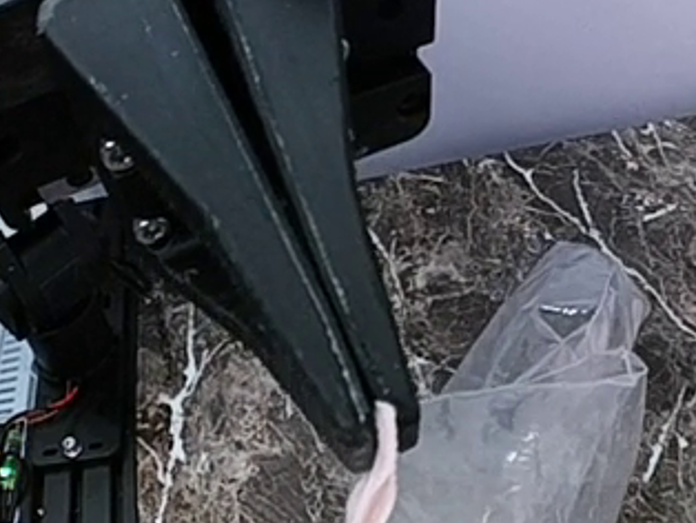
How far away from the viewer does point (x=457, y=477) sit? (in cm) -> 40.7cm
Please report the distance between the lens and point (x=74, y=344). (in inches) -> 20.4in
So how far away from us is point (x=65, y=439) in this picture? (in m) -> 0.493m
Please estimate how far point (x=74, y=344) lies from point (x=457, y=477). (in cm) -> 28.6cm
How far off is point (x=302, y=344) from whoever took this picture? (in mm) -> 94mm
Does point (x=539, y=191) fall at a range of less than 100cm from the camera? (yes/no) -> yes
